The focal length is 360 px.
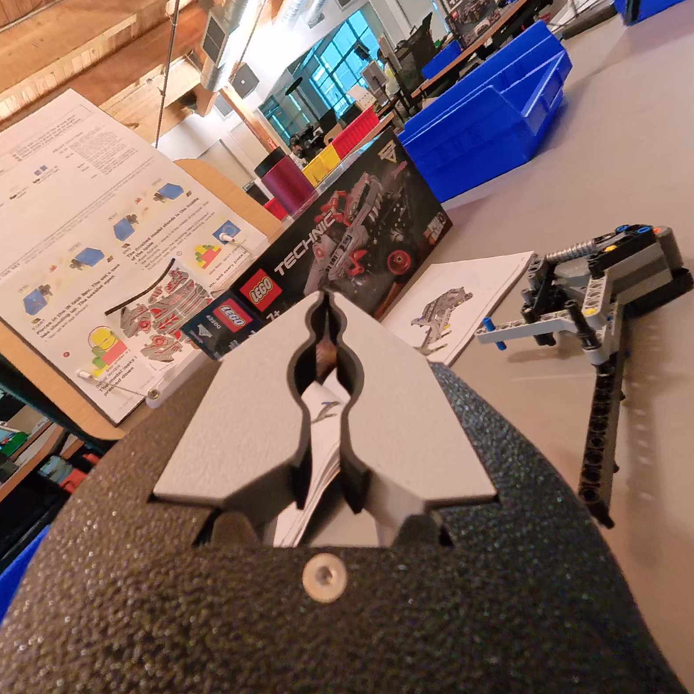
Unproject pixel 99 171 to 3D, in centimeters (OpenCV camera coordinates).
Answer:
(-33.6, -23.6, 45.1)

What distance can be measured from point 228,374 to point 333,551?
2.06 inches

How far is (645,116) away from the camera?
13.53 inches

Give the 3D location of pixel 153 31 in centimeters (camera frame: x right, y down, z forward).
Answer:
(-264.4, -427.7, 452.4)

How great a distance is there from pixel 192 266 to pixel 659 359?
0.446 metres

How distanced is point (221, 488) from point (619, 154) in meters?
0.421

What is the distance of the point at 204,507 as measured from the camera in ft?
0.206

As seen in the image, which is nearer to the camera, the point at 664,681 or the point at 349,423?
the point at 664,681

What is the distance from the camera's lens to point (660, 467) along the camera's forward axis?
0.152m

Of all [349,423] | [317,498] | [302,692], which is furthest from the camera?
[317,498]

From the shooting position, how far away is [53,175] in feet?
1.457

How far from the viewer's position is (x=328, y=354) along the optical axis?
0.374m

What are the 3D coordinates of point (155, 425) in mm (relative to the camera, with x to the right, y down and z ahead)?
(-42, 17, 76)

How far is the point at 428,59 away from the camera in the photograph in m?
3.507

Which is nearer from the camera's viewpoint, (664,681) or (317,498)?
(664,681)

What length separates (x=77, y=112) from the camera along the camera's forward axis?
0.484 meters

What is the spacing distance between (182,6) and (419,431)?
22.488 feet

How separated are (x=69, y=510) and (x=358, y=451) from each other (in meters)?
0.053

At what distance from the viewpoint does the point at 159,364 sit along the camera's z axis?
1.290ft

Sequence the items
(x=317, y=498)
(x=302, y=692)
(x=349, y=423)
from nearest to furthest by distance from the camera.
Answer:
(x=302, y=692) → (x=349, y=423) → (x=317, y=498)

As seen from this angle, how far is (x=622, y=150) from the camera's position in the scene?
32.8 cm

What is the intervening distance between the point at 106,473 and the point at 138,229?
0.467m
